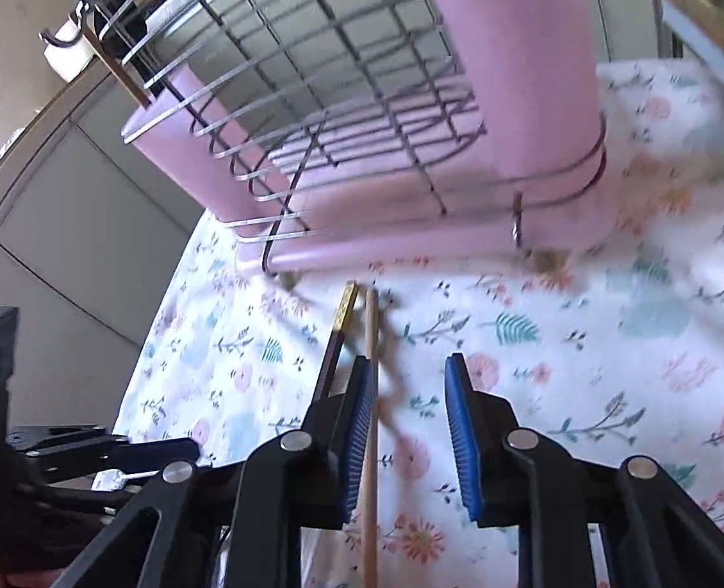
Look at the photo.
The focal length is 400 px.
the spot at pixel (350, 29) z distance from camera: 81.6 cm
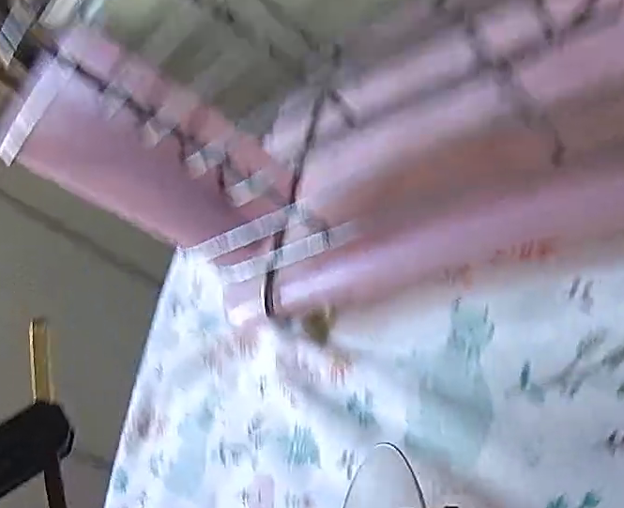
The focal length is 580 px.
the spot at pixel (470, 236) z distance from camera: 17.1 cm
